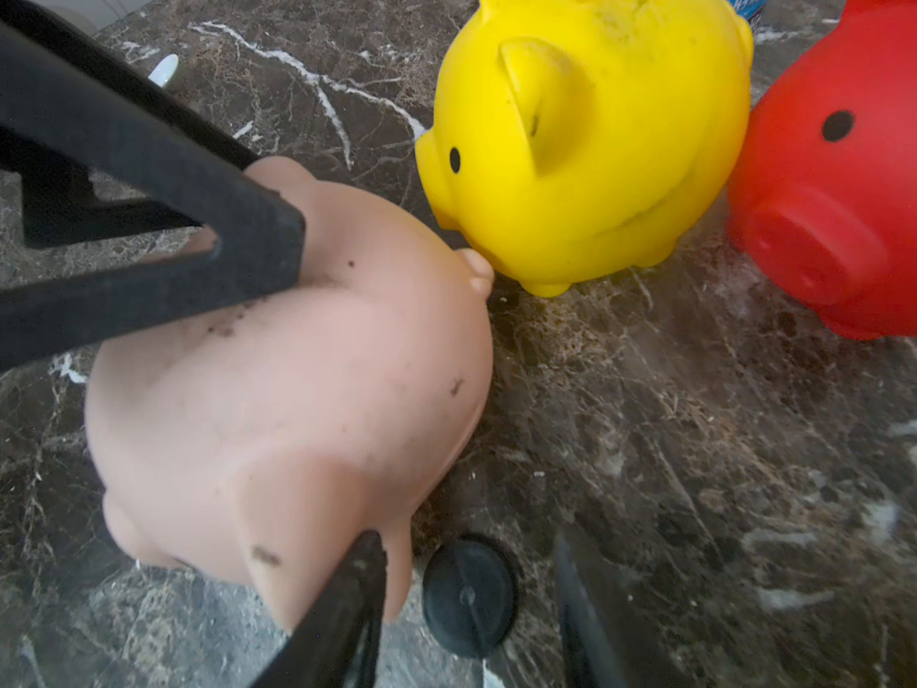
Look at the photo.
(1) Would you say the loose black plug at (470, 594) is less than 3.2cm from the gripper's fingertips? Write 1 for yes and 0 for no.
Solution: 0
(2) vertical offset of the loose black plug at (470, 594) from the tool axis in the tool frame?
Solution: down by 6.3cm
